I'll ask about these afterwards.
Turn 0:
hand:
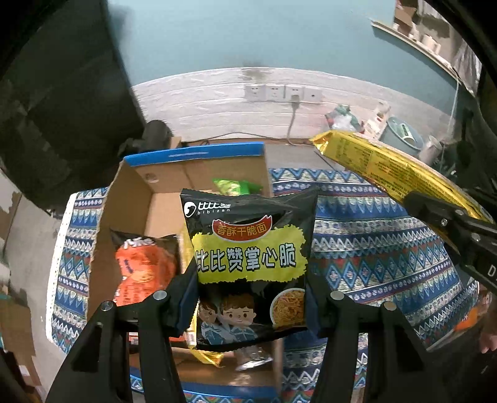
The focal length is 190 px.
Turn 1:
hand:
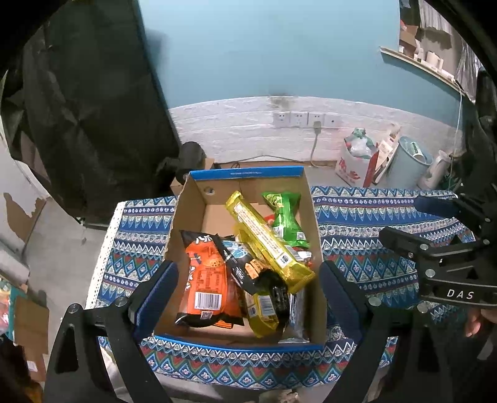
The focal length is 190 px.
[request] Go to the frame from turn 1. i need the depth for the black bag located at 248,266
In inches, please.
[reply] Close to 9.0in.
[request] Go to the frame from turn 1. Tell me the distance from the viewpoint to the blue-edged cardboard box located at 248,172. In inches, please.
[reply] The depth is 14.1in.
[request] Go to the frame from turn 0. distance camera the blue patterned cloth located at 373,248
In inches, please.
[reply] Approximately 11.6in.
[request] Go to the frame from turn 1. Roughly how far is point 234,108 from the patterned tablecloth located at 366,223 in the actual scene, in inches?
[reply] ~29.1in
